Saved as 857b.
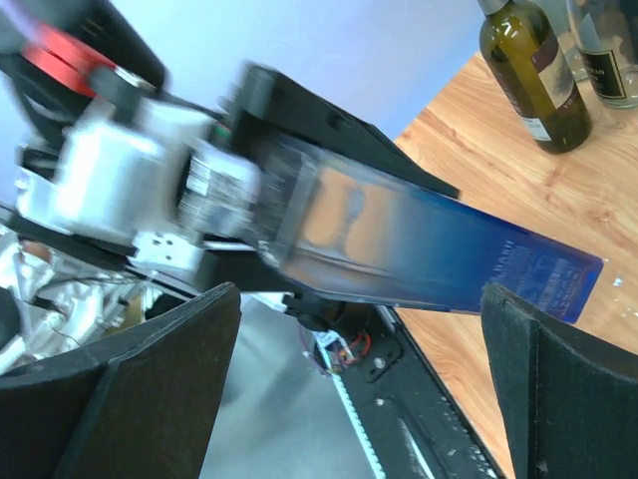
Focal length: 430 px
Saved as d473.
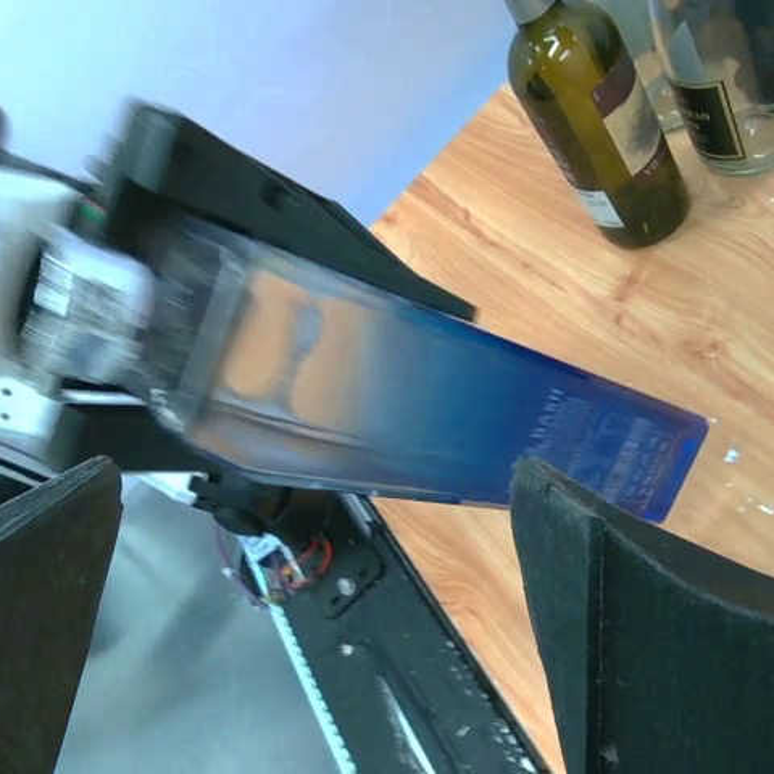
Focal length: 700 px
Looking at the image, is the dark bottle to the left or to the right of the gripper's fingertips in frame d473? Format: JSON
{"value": "right"}
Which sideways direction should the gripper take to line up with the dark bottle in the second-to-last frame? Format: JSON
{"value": "right"}
